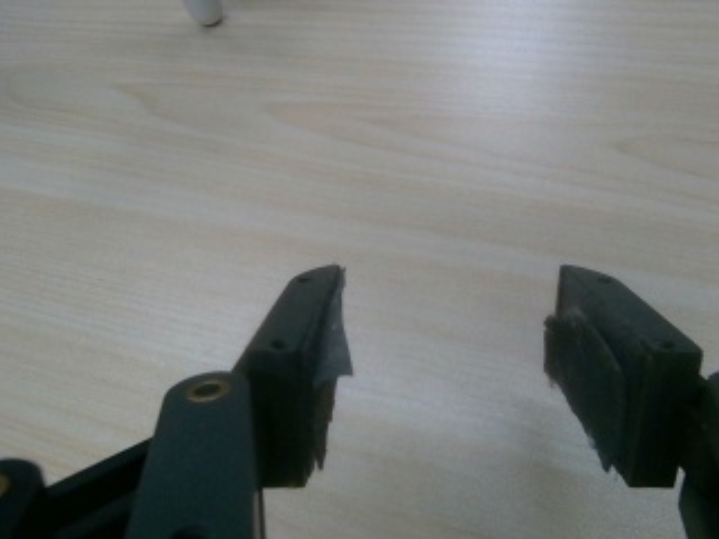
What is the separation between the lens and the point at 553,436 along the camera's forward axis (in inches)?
5.00

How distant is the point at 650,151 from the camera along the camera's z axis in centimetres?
16.7

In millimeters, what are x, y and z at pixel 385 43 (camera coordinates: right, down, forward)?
(13, -107, 230)

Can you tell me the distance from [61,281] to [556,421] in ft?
0.59

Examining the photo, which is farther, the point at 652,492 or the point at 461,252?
the point at 461,252

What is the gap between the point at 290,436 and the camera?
73mm

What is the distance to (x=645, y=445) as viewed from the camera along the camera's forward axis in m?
0.07

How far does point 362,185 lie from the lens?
7.32 inches

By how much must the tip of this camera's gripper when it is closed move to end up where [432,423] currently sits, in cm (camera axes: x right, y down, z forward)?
(0.2, 3.7, 2.5)

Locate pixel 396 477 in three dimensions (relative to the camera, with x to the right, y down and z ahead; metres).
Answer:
(0.010, 0.056, 0.131)

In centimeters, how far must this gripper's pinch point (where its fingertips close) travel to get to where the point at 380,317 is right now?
4.8

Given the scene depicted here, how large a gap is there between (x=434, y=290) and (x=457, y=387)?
3.3cm

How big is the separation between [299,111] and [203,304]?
96 mm

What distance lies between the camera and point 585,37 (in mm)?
205

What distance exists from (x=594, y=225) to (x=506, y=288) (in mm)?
38

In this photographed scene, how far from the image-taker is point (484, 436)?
0.13 meters

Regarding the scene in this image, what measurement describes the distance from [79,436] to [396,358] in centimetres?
10.1

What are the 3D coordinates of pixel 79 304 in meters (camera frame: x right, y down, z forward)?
(-0.100, 0.013, 0.185)

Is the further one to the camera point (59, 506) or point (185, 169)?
point (185, 169)

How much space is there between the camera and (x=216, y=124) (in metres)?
0.22

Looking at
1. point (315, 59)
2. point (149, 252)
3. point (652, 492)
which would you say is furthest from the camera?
point (315, 59)

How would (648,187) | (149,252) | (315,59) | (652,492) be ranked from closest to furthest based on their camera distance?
(652,492)
(648,187)
(149,252)
(315,59)

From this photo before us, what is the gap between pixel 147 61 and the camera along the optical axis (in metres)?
0.26

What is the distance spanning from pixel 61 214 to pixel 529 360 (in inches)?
7.59

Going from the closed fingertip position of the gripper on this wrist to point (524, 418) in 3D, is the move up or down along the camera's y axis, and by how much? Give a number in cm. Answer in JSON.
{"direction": "down", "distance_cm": 3.5}

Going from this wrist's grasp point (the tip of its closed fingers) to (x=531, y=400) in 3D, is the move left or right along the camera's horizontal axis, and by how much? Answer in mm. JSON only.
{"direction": "right", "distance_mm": 29}

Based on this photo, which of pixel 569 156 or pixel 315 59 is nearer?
pixel 569 156
